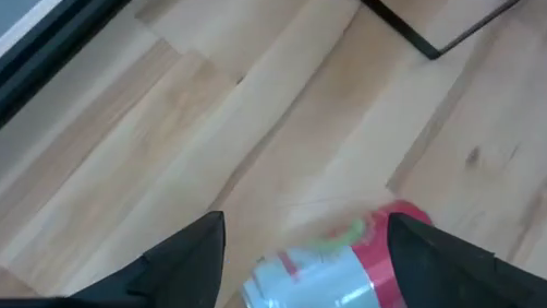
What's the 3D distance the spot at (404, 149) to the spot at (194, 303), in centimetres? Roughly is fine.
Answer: 23cm
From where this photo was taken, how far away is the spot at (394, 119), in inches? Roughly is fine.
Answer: 11in
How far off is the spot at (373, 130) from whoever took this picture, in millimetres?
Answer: 270mm
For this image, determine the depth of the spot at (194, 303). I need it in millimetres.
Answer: 77mm
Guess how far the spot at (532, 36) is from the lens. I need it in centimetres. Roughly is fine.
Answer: 31cm
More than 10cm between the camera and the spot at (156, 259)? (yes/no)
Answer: no
